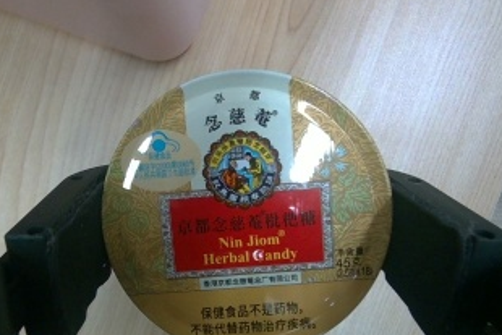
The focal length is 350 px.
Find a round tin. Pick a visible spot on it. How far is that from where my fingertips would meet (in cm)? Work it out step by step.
Where the fingertips would meet: pixel (237, 201), depth ≈ 11.4 cm
Round tin: pixel (246, 201), depth ≈ 8.2 cm
Forward = object depth - fingertip depth = 8.2 - 11.4 = -3.2 cm
Right of the fingertips ≈ 0.0 cm
Down from the fingertips ≈ -0.2 cm
Straight-line distance = √(forward² + right² + down²) = √((-3.2)² + 0.0² + (-0.2)²) = 3.2 cm
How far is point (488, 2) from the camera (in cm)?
17.4
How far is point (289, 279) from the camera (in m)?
0.083
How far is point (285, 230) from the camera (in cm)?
8.2
